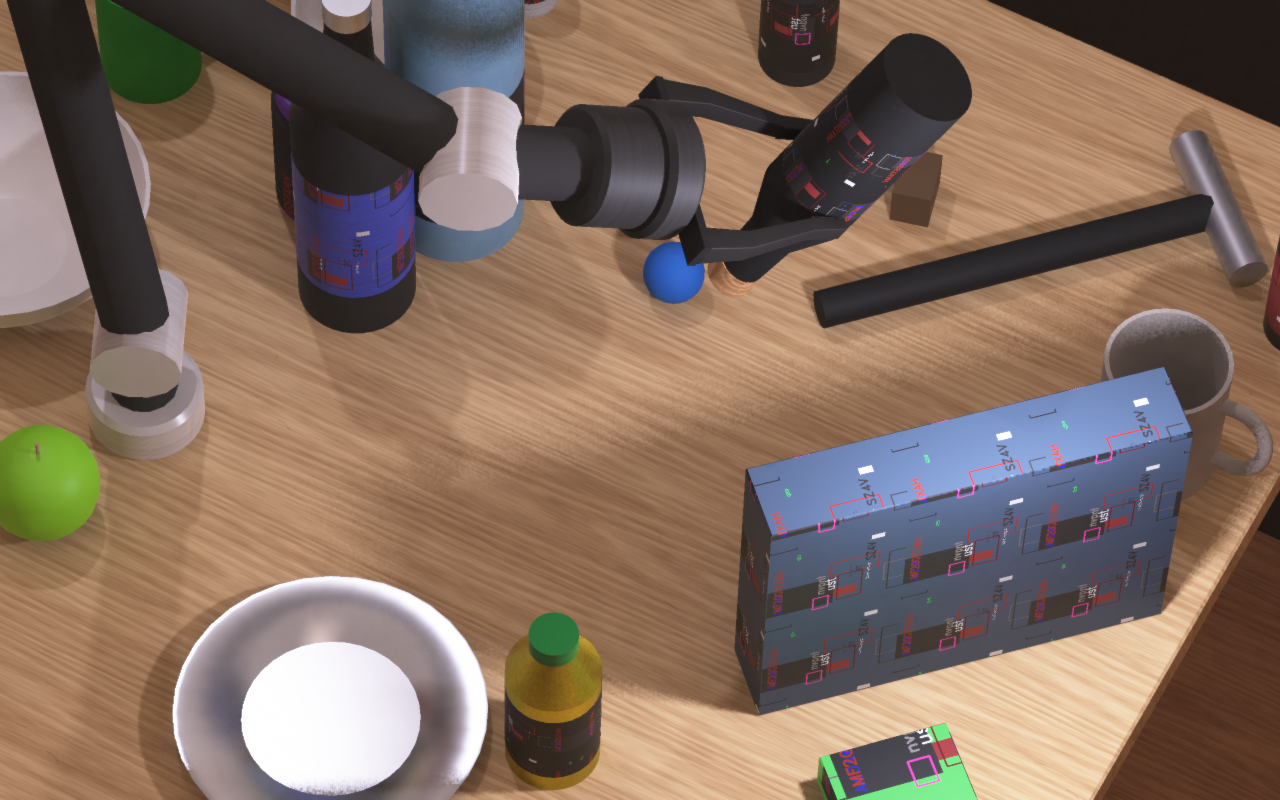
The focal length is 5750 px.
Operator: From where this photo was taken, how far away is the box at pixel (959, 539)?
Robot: 3.4 m.
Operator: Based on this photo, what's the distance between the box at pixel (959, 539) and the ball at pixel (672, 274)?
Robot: 0.3 m.
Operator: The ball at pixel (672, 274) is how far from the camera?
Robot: 3.7 m.
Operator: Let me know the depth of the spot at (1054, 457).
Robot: 3.4 m.
